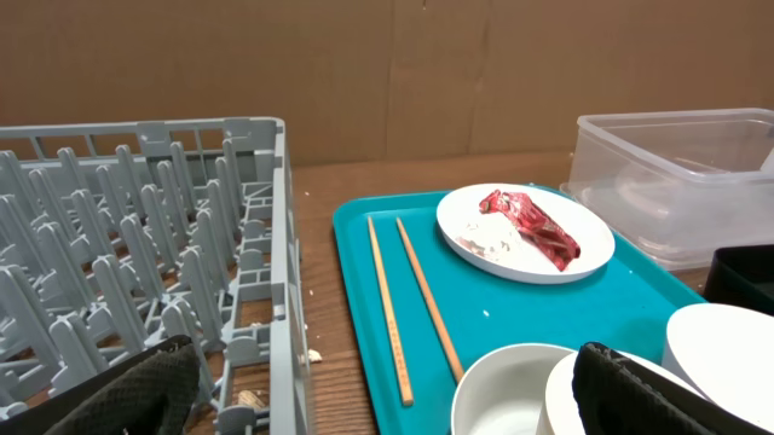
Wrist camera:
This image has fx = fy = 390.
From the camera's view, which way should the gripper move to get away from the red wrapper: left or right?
left
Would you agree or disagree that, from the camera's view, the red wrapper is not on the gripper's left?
agree
